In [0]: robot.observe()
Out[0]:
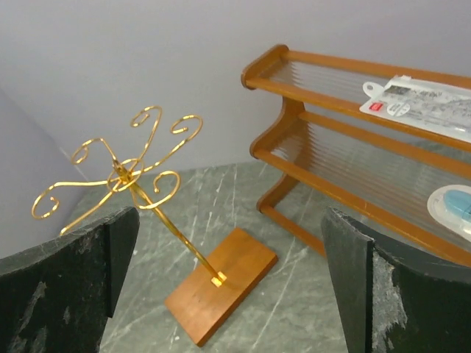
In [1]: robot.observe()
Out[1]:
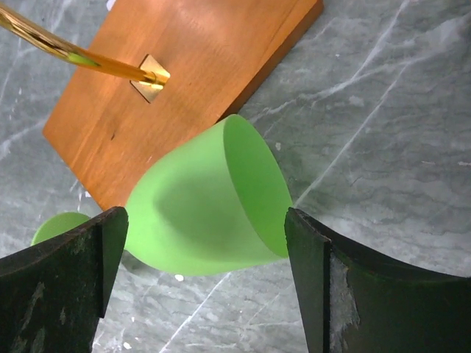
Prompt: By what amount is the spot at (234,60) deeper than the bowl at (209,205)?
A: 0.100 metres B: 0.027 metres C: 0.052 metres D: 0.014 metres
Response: C

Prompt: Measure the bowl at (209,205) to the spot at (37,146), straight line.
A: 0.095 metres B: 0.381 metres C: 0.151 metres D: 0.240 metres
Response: D

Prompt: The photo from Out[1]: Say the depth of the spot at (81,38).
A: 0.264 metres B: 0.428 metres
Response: A

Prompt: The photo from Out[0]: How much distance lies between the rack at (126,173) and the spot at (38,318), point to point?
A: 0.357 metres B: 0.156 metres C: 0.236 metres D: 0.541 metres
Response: A

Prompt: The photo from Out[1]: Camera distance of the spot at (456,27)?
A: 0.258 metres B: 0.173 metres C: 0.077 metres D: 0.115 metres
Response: B

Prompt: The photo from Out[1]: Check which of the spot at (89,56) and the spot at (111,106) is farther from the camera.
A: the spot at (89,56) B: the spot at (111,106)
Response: B

